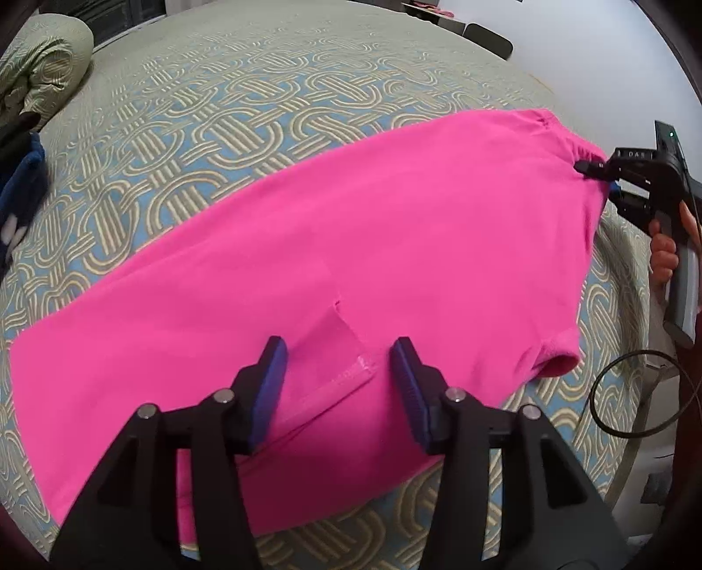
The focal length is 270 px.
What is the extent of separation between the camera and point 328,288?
128 mm

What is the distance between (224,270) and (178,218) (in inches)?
2.42

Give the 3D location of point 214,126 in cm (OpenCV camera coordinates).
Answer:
(-11.1, -13.4, 19.0)

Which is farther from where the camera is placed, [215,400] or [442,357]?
[442,357]

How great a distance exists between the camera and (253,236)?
0.446 ft

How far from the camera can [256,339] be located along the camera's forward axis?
116 millimetres

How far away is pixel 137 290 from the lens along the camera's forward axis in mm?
118

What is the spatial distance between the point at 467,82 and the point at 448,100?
130 mm

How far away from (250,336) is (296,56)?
36.7cm

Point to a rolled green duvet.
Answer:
(39, 70)

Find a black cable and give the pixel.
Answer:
(635,394)

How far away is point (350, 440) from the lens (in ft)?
0.348

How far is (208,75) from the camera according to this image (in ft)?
0.769

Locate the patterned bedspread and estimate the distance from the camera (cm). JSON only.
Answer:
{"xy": [246, 109], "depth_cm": 20.4}

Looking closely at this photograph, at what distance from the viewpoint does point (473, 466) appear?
0.047 meters

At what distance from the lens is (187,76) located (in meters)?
0.233

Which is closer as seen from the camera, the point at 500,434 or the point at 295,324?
the point at 500,434

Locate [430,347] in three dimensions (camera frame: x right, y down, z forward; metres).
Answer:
(0.043, 0.033, 0.122)

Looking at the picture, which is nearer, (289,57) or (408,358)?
(408,358)

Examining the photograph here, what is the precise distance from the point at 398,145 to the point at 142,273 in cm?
19.3
